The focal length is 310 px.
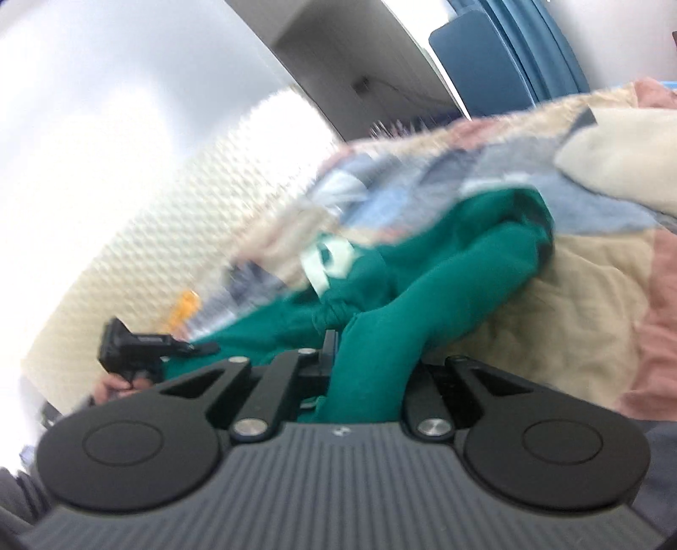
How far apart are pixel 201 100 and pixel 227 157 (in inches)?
14.71

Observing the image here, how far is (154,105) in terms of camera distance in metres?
1.11

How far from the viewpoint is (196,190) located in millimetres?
1158

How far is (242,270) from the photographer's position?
3.221ft

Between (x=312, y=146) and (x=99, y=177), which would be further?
(x=312, y=146)

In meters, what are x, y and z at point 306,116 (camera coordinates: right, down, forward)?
(-0.194, -0.744, 1.435)

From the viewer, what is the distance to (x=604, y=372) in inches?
7.86

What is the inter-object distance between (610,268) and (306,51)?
1760 mm

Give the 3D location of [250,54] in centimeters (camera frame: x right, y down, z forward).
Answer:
(-50.5, -111.9, 133.3)

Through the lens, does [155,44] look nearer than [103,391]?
No

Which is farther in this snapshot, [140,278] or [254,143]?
[254,143]

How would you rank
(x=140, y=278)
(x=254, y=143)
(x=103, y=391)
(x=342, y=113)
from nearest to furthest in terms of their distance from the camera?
1. (x=103, y=391)
2. (x=140, y=278)
3. (x=254, y=143)
4. (x=342, y=113)

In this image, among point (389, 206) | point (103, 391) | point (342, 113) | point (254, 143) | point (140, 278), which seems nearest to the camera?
point (103, 391)

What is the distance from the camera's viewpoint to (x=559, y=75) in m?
1.52

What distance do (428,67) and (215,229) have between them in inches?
53.53

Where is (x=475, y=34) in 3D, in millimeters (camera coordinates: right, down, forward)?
(627, -1110, 1102)

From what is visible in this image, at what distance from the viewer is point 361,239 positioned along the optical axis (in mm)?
820

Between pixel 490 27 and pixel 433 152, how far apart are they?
0.85 metres

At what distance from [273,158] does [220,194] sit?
302 millimetres

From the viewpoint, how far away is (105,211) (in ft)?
3.39

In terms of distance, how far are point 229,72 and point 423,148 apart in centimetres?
106.6

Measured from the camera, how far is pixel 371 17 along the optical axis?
1286 mm

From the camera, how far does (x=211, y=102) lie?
1264 mm
